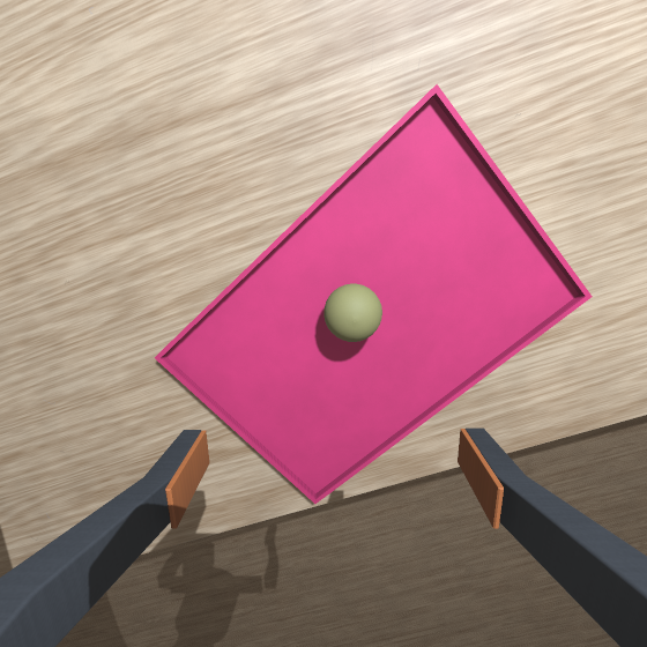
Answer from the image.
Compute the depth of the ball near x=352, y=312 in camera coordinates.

247 millimeters

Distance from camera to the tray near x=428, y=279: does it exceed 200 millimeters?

yes

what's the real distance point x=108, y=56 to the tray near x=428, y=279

273 millimeters

